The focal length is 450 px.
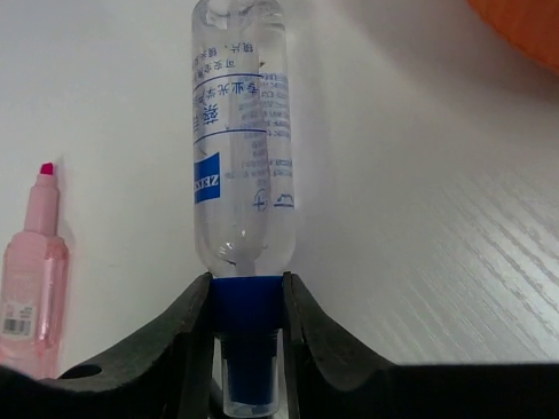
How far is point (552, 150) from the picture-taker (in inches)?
5.94

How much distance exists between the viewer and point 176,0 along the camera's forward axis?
0.649ft

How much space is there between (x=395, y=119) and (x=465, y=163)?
2.9 cm

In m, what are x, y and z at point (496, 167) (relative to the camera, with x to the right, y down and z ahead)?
(0.073, -0.014, 0.155)

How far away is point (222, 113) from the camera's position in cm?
13.8

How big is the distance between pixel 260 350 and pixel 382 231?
61 mm

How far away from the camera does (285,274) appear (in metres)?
0.14

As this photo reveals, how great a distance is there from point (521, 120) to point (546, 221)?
3.5cm

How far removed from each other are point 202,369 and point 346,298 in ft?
0.22

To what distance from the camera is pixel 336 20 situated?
17.7cm

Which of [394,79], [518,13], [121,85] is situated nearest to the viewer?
[518,13]

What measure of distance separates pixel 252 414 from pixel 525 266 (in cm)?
9.9

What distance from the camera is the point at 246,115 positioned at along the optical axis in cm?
13.8

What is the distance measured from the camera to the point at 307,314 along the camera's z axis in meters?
0.10

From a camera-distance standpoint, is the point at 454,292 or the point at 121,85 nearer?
the point at 454,292

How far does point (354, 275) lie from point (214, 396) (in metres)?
0.07

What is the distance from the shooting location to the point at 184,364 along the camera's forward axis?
0.282ft

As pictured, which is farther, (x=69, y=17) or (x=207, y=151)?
(x=69, y=17)

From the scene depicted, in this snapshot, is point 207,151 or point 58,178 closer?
point 207,151

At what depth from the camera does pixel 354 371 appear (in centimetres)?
7.1

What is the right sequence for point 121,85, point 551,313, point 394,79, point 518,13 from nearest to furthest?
point 518,13
point 551,313
point 394,79
point 121,85

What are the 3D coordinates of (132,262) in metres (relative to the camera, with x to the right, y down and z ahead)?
(-0.061, 0.022, 0.185)

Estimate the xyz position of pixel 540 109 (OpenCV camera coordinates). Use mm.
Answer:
(87, -33, 154)
